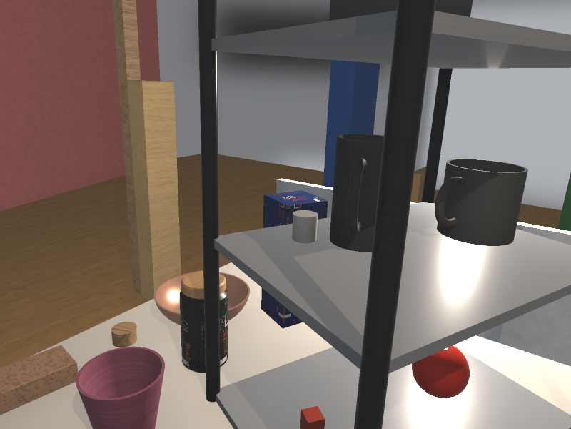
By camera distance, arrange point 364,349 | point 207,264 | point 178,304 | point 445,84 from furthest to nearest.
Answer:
1. point 178,304
2. point 445,84
3. point 207,264
4. point 364,349

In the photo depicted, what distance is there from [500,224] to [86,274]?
2424 millimetres

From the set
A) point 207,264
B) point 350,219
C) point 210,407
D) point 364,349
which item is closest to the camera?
point 364,349

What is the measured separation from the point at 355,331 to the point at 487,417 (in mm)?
319

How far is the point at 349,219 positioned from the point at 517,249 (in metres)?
0.209

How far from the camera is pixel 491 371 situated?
593mm

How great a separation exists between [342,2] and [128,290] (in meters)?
2.196

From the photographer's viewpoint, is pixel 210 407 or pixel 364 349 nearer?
pixel 364 349

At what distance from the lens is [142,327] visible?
2.238ft

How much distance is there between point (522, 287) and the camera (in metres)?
0.382

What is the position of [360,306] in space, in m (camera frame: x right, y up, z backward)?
(0.059, -0.072, -0.339)

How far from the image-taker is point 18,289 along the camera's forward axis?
2243 millimetres

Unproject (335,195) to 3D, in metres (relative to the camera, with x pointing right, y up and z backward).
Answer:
(0.053, 0.020, -0.456)

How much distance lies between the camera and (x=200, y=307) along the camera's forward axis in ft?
1.797

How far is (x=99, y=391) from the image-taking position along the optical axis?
19.17 inches

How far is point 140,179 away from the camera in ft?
6.590

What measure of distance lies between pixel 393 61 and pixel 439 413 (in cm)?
45.1

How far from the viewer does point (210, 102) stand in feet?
1.399

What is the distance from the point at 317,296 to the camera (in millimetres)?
353

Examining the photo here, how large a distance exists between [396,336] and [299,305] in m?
0.077

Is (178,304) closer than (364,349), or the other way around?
(364,349)

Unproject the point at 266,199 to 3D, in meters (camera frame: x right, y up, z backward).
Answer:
(-0.030, 0.023, -0.685)
